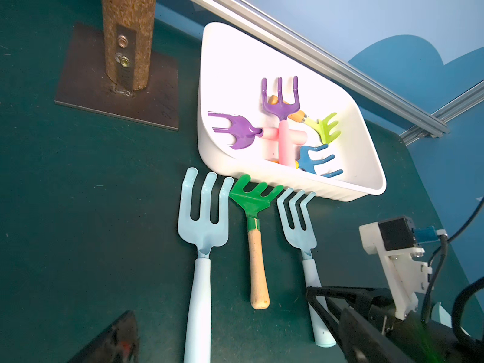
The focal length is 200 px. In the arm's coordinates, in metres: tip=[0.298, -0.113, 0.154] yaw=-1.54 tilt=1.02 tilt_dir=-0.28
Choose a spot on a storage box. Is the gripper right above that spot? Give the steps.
Storage box: at (344, 192)
Where the gripper would land: (178, 304)
Offset right in the picture: about 0.246 m
Offset up in the picture: about 0.155 m
Picture right, in the arm's axes = (cos(yaw), sin(yaw)) = (cos(-1.54), sin(-1.54)) = (0.031, -1.000)
Picture up, in the arm's axes = (-sin(yaw), cos(yaw)) = (1.000, 0.031)
Move = offset right * picture right + offset up * picture up = 0.246 * (0.031, -1.000) + 0.155 * (1.000, 0.031) = (0.163, -0.241) m
New position = tip + move = (0.298, -0.113) + (0.163, -0.241) = (0.461, -0.354) m
Length of the move = sqrt(0.163^2 + (-0.241)^2) = 0.291 m
Lined up (within 0.02 m)? 0.291 >= 0.02, so no
